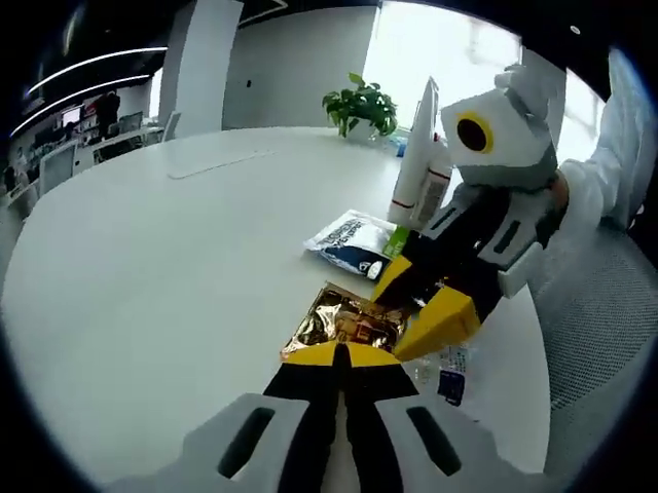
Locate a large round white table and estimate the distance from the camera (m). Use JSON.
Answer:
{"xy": [155, 236], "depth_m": 0.170}

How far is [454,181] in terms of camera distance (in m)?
0.699

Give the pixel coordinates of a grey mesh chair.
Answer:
(597, 329)

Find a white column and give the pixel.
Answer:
(200, 62)

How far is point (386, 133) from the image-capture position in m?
0.982

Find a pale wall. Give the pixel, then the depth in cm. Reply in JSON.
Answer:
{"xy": [298, 62], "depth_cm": 209.4}

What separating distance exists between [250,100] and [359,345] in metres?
3.590

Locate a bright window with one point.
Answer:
[452,51]

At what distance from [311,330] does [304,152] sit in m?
0.534

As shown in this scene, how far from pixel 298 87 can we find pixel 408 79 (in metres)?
1.406

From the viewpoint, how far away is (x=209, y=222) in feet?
0.683

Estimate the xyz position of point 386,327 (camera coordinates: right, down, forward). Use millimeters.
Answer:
(35, 54, 137)

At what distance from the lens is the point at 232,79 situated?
2472 mm

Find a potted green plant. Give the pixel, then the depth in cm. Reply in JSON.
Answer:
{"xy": [363, 106], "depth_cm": 81.8}

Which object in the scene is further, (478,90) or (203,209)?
(478,90)

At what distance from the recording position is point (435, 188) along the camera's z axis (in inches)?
8.98

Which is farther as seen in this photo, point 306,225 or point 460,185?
point 306,225

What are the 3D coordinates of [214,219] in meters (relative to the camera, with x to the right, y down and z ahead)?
(-0.132, -0.030, 0.214)

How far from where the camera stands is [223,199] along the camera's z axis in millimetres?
256

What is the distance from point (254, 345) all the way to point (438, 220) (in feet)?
0.497

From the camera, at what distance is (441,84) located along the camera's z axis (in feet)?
5.478

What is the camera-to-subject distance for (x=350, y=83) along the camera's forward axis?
2059mm

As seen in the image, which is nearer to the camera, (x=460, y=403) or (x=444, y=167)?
(x=460, y=403)
